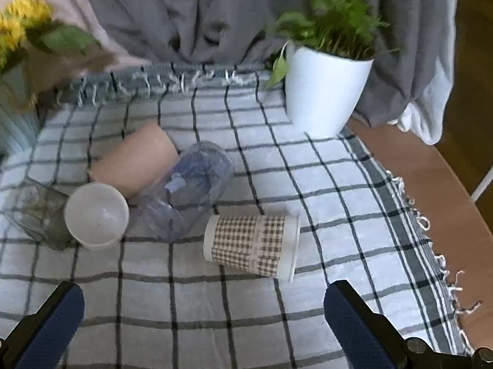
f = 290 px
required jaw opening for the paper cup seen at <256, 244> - 55 mm
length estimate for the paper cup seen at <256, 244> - 91 mm
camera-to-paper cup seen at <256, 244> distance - 271 mm
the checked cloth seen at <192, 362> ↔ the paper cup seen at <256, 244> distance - 130 mm
